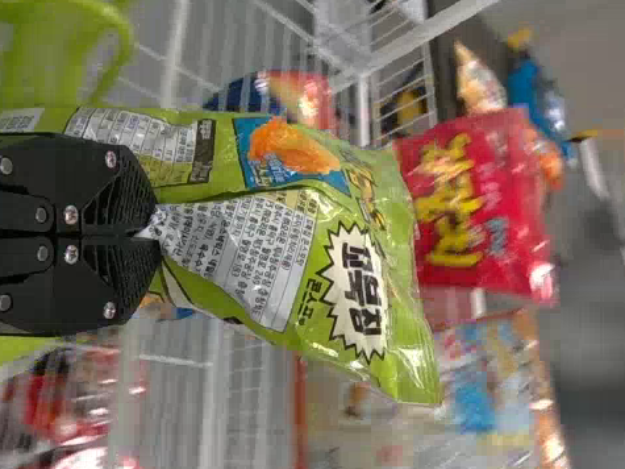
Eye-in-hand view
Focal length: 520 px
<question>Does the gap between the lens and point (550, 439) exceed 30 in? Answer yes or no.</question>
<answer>No.</answer>
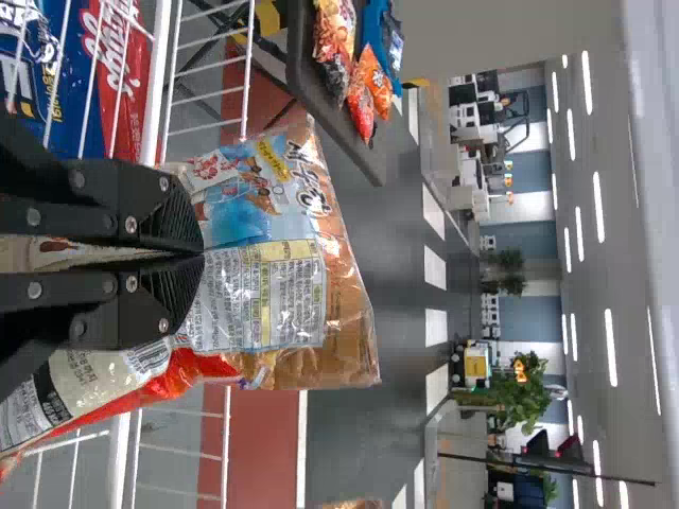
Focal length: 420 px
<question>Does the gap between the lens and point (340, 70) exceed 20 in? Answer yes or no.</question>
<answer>Yes.</answer>
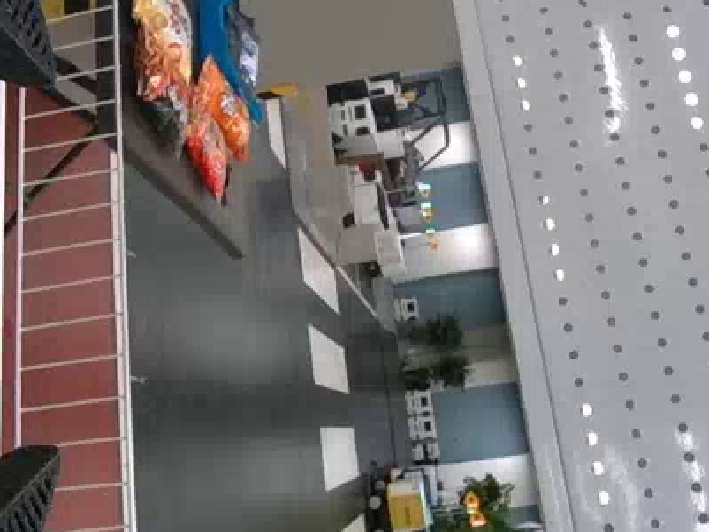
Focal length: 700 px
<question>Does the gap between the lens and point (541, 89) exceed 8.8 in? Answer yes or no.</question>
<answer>Yes.</answer>
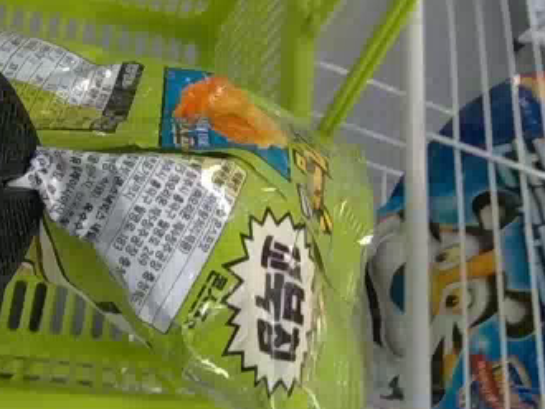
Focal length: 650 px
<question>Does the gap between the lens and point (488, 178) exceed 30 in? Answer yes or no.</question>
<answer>No.</answer>
